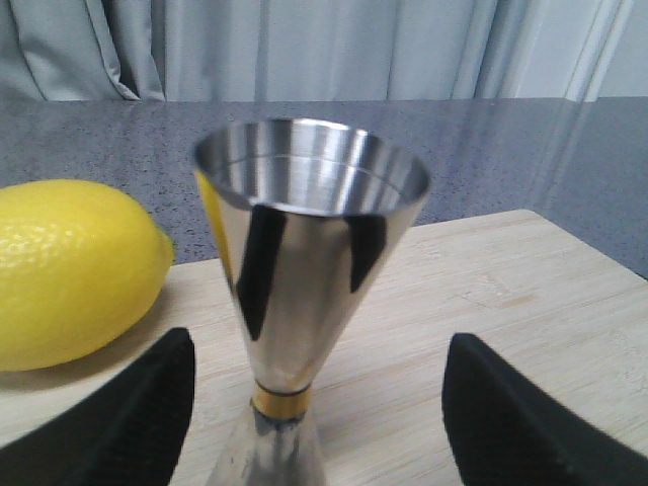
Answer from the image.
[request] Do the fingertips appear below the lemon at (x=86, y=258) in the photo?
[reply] Yes.
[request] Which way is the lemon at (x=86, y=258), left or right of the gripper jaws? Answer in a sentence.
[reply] With respect to the fingers, the lemon at (x=86, y=258) is located on the left.
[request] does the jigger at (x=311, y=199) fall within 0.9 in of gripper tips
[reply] No.
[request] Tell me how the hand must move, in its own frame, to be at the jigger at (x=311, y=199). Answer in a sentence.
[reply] The TCP reaches the jigger at (x=311, y=199) after a tool-frame translation of 0.1 in to the left, 1.5 in up and 0.4 in forward.
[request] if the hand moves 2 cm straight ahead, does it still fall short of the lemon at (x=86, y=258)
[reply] Yes.
